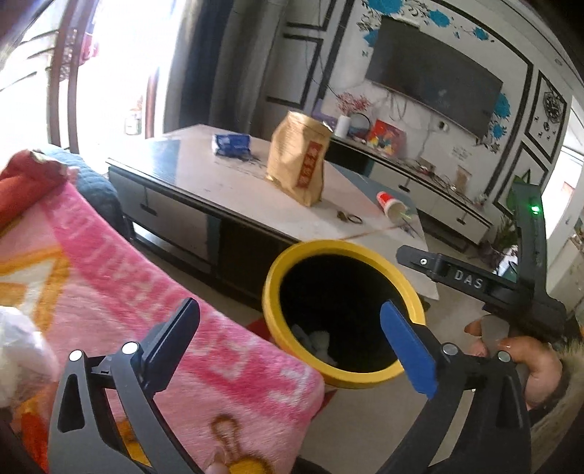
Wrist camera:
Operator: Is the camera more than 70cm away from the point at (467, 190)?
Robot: Yes
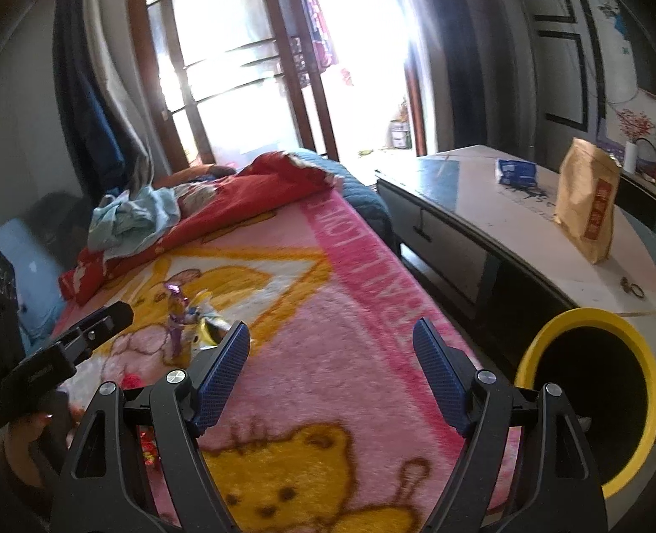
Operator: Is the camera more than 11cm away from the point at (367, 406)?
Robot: Yes
